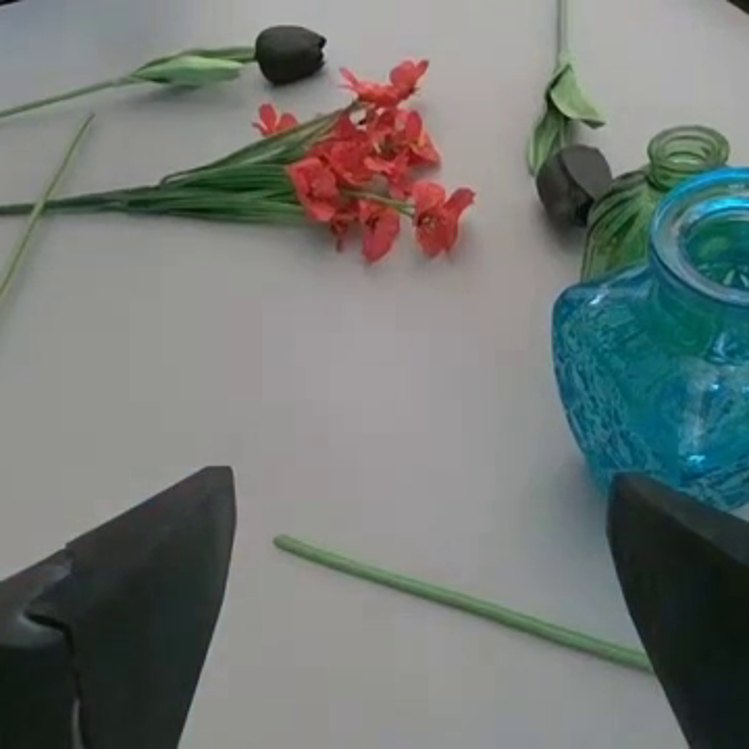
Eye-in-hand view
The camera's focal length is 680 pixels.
Prompt: Advising a photographer using on-camera flash on two matching objects: which risks being underexposed, the blue vase at pixel 725,377 or the red blossom at pixel 437,211?
Response: the red blossom

Prompt: With the gripper at the image centre, which of its sides is more likely to bump the green vase at pixel 687,148, left or right?
Response: right

Prompt: Would a robot be mistaken if it reported that the green vase at pixel 687,148 appears left of the red blossom at pixel 437,211 in the camera image?
Response: yes

Prompt: Gust hitting the blue vase at pixel 725,377 on its outward-facing side: would it move left or right in the photo?
Response: left

Prompt: If a cord tied at the lens exactly reached the blue vase at pixel 725,377, would it be too short for the red blossom at pixel 437,211?
Response: yes

Prompt: Someone behind the camera is looking at the blue vase at pixel 725,377. Which way should they turn their head to see the red blossom at pixel 437,211, left or right?
Response: left

